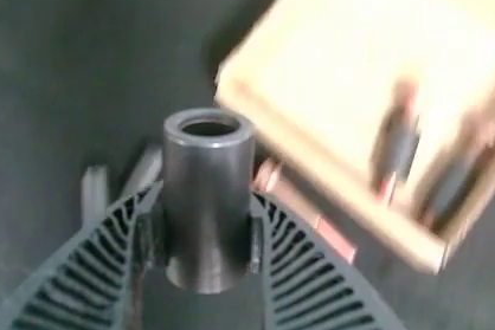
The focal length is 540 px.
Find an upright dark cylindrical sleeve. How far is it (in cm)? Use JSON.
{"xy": [206, 153], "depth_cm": 11.4}
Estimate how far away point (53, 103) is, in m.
0.367
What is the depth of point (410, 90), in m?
0.333
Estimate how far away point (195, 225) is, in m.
0.122
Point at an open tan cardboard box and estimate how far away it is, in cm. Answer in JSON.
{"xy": [374, 6], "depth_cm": 34.8}
